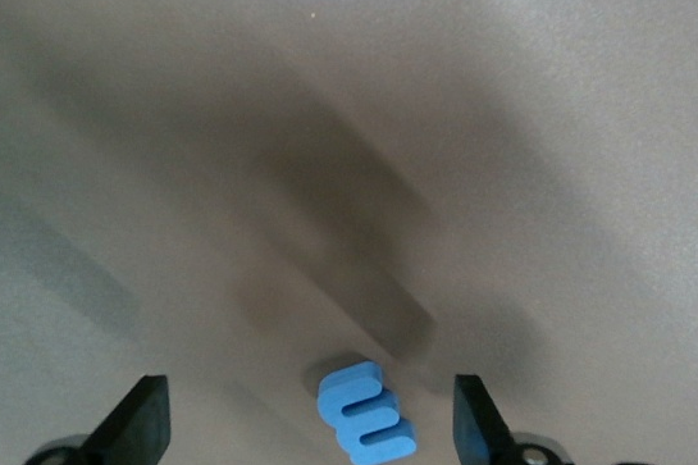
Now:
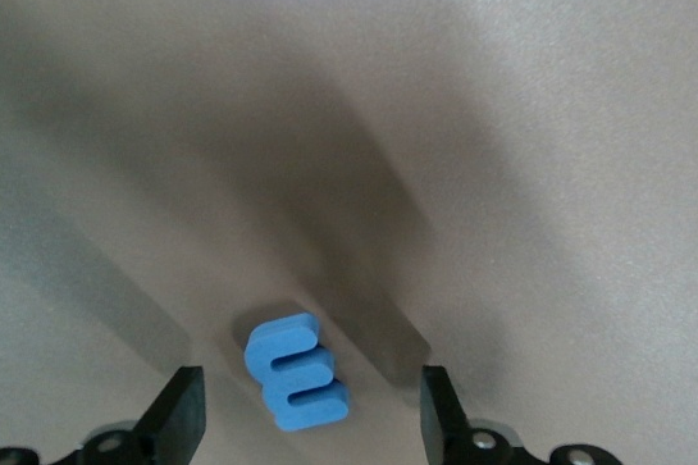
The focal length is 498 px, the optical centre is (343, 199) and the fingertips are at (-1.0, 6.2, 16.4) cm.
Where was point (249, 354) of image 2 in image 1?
[321, 402]
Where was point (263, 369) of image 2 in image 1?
[335, 415]
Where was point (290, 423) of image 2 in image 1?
[364, 460]
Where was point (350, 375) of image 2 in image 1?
[413, 412]
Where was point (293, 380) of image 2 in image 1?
[364, 423]
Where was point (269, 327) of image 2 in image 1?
[337, 377]
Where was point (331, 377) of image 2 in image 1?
[397, 417]
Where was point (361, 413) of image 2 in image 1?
[429, 446]
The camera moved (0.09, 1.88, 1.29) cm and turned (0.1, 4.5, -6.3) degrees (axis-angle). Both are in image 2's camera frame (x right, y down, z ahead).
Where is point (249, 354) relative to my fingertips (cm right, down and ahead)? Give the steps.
Match in image 1: (321, 402)
Lens distortion: small
With the camera's turn undone = (321, 402) rotated by (-0.1, -4.5, 6.3) degrees = (259, 399)
Parallax in y = 399 - 354 = 45 px
Pixels from centre = 399 - 199 = 200 px
Depth = (focal length × move down - pixels from centre × move ahead) / parallax = (498 × 1.88 - 200 × 1.29) / 45 = (936.24 - 258) / 45 = 678.24 / 45 = 15.1 cm
Right of the camera = (x - centre x) × depth / focal length = (249 - 343) × 15.1 / 498 = -2.9 cm
Down from the camera = (y - centre y) × depth / focal length = (354 - 199) × 15.1 / 498 = 4.7 cm
Offset = (right, down, depth) - fingertips = (-2.9, 4.7, 15.1) - (-1.0, 6.2, 16.4) = (-1.9, -1.5, -1.3) cm
Would closing now pinch that exact spot? maybe
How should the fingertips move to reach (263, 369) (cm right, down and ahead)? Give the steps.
Match in image 1: (335, 415)
Lens distortion: small
With the camera's turn undone = (335, 415) rotated by (-0.1, -4.5, 6.3) degrees = (272, 413)
Parallax in y = 413 - 369 = 44 px
Pixels from centre = 413 - 199 = 214 px
Depth = (focal length × move down - pixels from centre × move ahead) / parallax = (498 × 1.88 - 214 × 1.29) / 44 = (936.24 - 276.06) / 44 = 660.18 / 44 = 15.0 cm
Right of the camera = (x - centre x) × depth / focal length = (263 - 343) × 15.0 / 498 = -2.4 cm
Down from the camera = (y - centre y) × depth / focal length = (369 - 199) × 15.0 / 498 = 5.1 cm
Offset = (right, down, depth) - fingertips = (-2.4, 5.1, 15.0) - (-1.0, 6.2, 16.4) = (-1.4, -1.1, -1.4) cm
Would closing now pinch that exact spot? maybe
